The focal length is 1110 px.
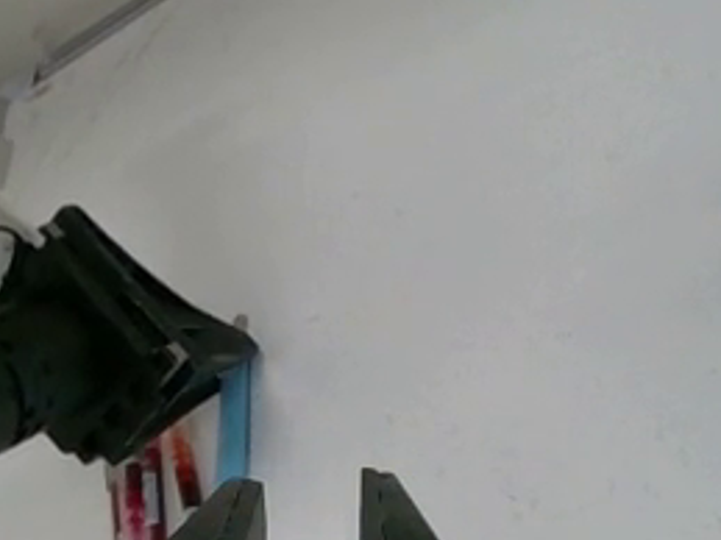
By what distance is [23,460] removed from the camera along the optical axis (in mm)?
704

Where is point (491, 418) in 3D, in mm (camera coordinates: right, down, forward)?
(53, 60, 440)

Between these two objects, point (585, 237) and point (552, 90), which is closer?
point (585, 237)

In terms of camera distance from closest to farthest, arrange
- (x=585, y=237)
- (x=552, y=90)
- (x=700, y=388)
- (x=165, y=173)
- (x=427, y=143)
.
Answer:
1. (x=700, y=388)
2. (x=585, y=237)
3. (x=552, y=90)
4. (x=427, y=143)
5. (x=165, y=173)

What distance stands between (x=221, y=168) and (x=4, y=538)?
27.5 cm

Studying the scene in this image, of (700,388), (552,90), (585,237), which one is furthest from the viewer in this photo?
(552,90)

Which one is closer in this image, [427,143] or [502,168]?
[502,168]

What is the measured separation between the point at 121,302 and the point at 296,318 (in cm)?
9.9

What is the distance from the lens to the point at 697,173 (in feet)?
1.35

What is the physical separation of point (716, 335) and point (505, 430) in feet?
0.31

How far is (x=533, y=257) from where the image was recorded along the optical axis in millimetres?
455

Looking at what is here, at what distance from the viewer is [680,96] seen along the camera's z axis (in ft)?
1.41

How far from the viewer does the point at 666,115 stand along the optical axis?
0.43 meters

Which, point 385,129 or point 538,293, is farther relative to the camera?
point 385,129

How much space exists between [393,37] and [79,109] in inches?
13.02

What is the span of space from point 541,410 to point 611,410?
3.2 centimetres

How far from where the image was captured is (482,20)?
1.737ft

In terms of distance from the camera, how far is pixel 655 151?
0.43 metres

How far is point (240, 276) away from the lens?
59.7cm

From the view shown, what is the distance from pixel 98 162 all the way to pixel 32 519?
248mm

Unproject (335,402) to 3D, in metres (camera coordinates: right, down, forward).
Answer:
(-0.012, 0.062, 0.509)

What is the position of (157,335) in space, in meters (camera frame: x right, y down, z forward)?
(-0.089, 0.029, 0.481)

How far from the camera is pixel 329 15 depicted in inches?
24.58
